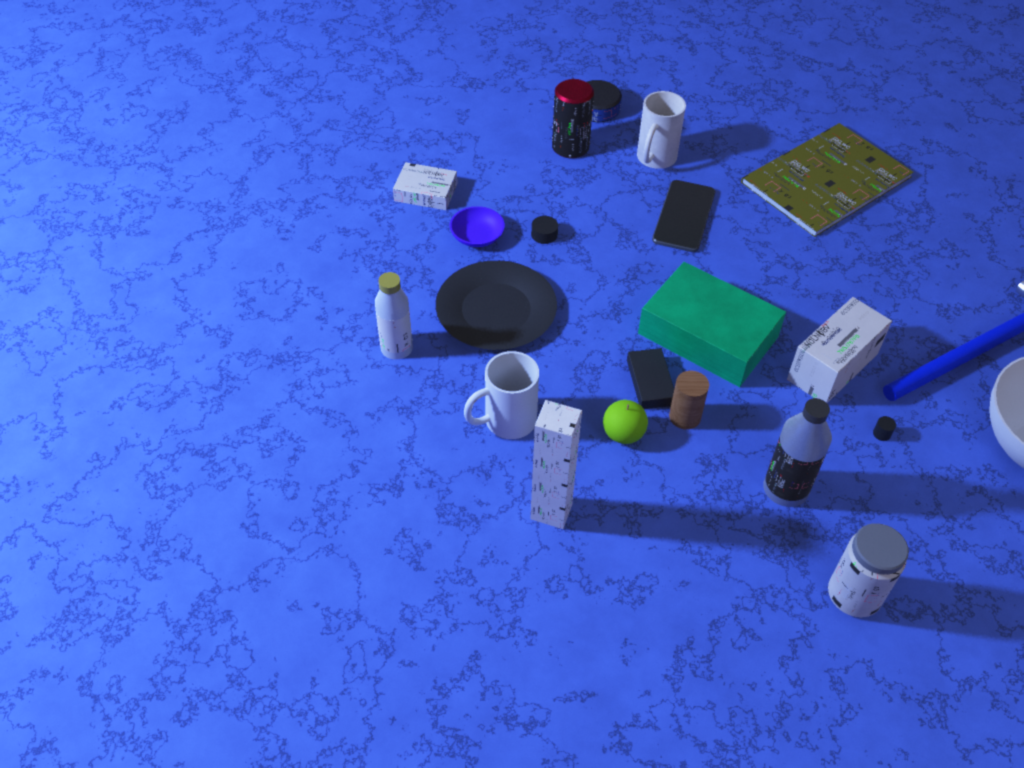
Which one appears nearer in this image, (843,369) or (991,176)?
(843,369)

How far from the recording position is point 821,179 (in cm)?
179.7

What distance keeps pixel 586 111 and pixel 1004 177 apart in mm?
731

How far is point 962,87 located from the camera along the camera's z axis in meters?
1.981

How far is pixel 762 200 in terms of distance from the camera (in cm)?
178.0

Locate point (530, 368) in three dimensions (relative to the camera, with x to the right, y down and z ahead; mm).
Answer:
(25, -21, 1438)

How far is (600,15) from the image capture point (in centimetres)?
211.6

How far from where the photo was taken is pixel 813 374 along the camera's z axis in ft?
4.891

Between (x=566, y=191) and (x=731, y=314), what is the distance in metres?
0.403

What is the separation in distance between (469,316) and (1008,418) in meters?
0.783

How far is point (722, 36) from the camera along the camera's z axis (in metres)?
2.075

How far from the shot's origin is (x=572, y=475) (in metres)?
1.321

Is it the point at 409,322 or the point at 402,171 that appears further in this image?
the point at 402,171

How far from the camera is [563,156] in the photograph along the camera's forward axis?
183.7 centimetres

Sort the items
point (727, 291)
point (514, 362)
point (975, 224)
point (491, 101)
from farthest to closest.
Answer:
point (491, 101) > point (975, 224) > point (727, 291) > point (514, 362)

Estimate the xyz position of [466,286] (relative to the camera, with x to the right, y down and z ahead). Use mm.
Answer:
(-70, -150, 1637)

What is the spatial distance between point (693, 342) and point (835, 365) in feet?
0.651
